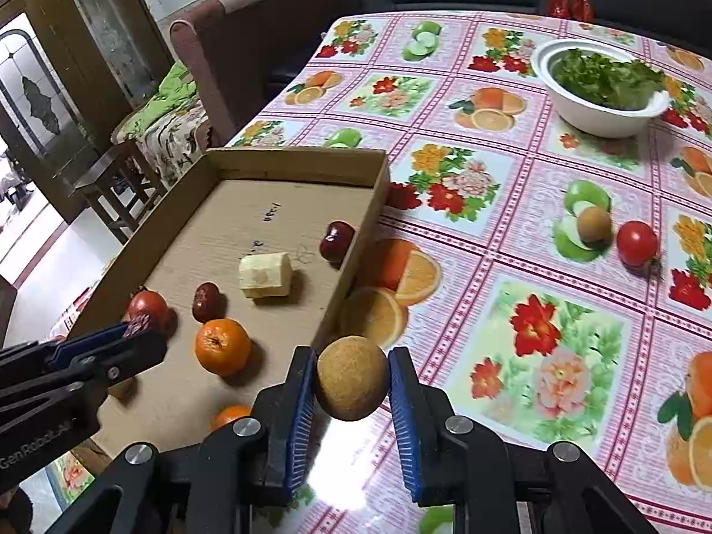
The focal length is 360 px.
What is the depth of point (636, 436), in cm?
13.4
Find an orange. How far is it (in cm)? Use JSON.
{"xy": [222, 344], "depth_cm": 20.1}
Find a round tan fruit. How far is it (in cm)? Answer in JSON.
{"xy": [350, 365], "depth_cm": 10.8}
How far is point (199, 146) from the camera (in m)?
1.51
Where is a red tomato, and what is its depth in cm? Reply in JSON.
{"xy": [638, 243], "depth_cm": 17.9}
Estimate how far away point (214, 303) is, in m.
0.25
